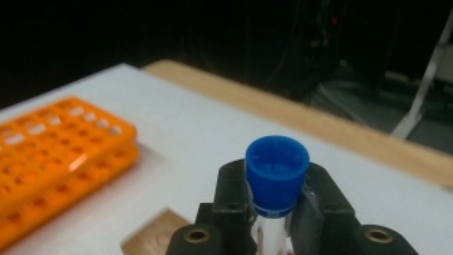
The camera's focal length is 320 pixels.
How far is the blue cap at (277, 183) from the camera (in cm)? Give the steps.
True span ≈ 2.2 cm
Edge pixels: (277, 136), (277, 216)
Span in pixels = 216 − 136 = 80 px
Distance = focal length × true span / span in pixels = 320 × 2.2 / 80 = 8.8 cm
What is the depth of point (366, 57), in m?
1.668
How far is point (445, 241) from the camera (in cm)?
27.5
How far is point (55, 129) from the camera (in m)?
0.320
